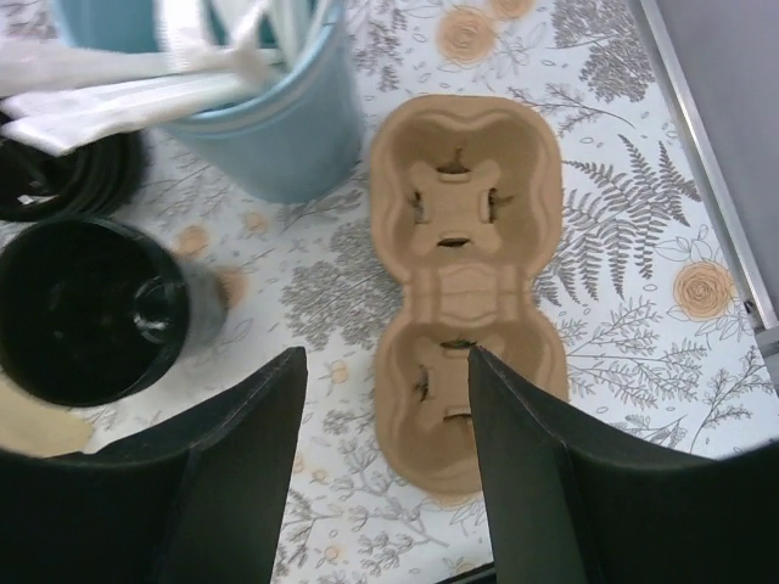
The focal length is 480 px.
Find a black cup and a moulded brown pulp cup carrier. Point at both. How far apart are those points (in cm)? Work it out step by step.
Black cup: at (101, 310), depth ≈ 28.4 cm
Moulded brown pulp cup carrier: at (466, 169), depth ≈ 30.0 cm
Offset across the image ≈ 23.8 cm
Depth offset = 30.0 - 28.4 = 1.6 cm
Distance = √(offset across the image² + depth offset²) = √(23.8² + 1.6²) = 23.9 cm
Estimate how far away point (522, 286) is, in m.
0.26
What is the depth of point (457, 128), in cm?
26.0
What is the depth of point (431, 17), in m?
0.33
